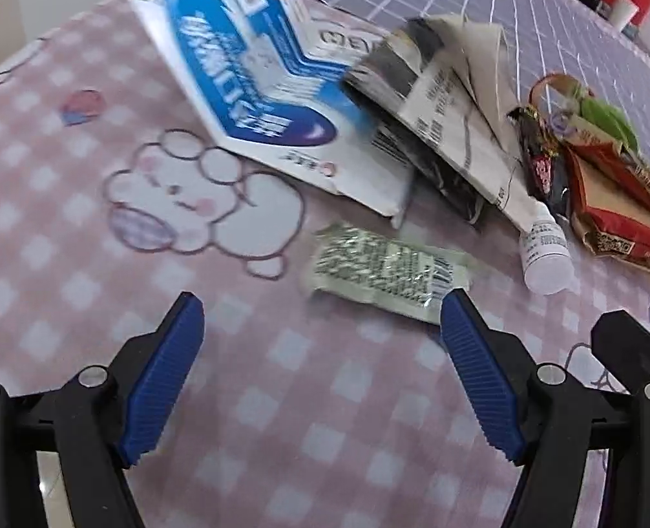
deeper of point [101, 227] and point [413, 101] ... point [413, 101]
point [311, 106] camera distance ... 185 mm
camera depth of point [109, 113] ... 158 mm
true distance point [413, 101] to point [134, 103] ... 133 mm
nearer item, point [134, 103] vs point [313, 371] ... point [313, 371]
